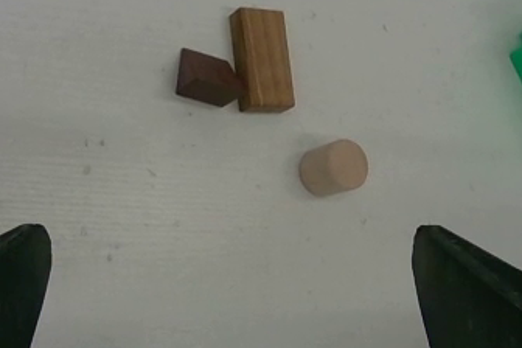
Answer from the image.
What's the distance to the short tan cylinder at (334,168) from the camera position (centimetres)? 34.0cm
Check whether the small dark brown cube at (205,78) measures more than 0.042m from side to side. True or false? false
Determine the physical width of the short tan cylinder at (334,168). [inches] 1.1in
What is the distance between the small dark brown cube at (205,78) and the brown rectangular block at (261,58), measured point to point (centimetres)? 4.1cm
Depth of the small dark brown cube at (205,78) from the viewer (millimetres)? 323mm
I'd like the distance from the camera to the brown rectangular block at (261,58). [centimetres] 34.7cm
